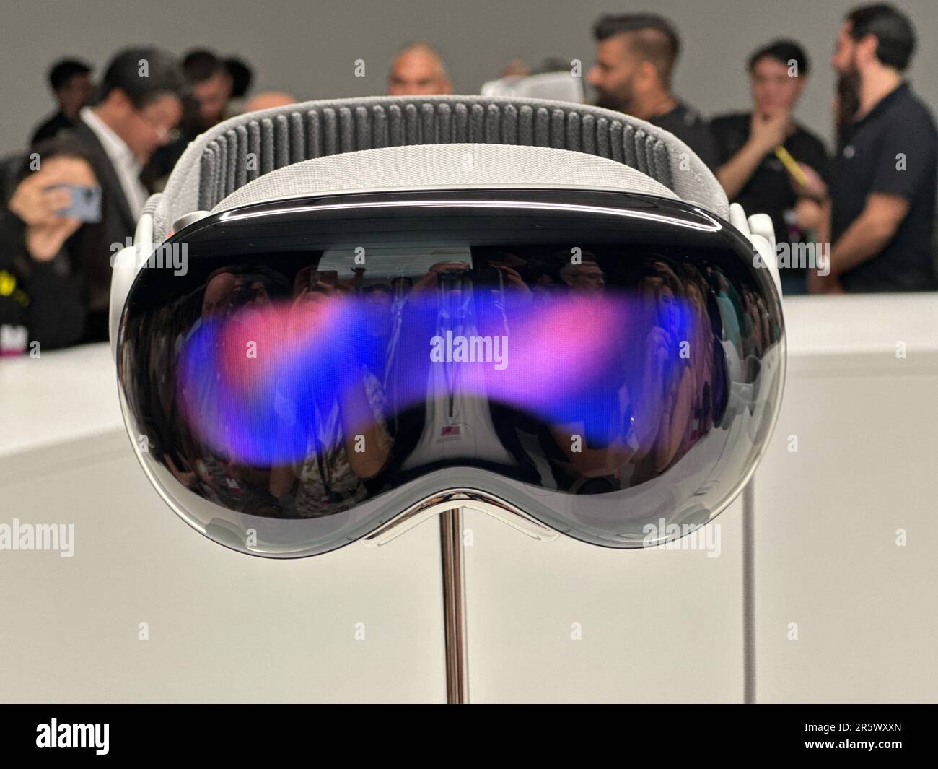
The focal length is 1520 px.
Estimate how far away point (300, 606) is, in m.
0.70
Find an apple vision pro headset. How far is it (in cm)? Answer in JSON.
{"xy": [444, 327], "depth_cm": 38.1}
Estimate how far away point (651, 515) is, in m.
0.41
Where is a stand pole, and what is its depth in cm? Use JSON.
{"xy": [455, 606], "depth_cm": 50.8}
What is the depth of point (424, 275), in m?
0.38
